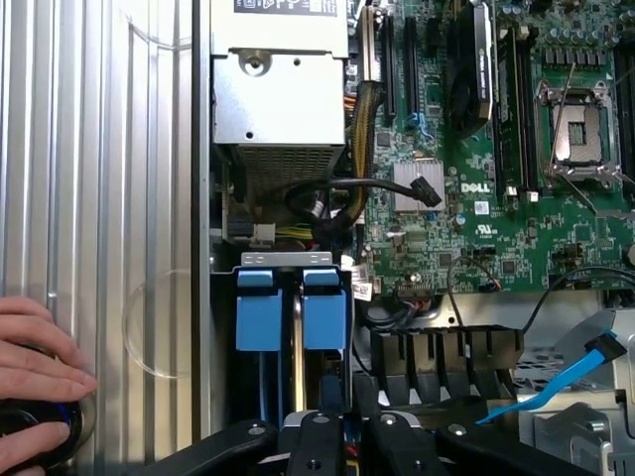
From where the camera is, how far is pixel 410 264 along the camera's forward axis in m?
0.34

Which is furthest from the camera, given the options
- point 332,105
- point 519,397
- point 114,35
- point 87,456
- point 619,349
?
point 114,35

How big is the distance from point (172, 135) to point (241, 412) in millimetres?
247

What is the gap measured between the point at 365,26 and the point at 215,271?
10.43 inches

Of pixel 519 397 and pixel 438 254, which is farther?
pixel 438 254

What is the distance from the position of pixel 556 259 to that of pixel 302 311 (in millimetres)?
273

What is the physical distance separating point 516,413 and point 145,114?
380mm

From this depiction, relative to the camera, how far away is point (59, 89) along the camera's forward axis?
34.6 cm

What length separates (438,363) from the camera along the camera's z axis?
0.861 feet

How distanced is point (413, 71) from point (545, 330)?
0.27 metres

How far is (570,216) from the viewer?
14.04 inches

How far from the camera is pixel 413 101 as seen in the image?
13.52 inches

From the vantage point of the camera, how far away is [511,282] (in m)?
0.35

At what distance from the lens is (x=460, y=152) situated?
0.35 metres

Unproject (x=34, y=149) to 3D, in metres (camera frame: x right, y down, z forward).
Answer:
(-0.249, -0.083, 0.341)

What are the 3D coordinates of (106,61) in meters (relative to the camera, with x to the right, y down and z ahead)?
(-0.191, -0.165, 0.352)

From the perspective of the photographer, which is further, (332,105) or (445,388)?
(445,388)

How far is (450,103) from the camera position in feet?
1.08

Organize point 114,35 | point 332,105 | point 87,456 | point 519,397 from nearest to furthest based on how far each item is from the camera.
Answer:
point 332,105
point 519,397
point 87,456
point 114,35

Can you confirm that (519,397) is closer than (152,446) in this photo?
Yes

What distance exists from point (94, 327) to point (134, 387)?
0.203 ft

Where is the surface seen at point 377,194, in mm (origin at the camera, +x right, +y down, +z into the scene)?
(53, -42, 341)

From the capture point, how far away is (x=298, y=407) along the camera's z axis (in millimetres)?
195
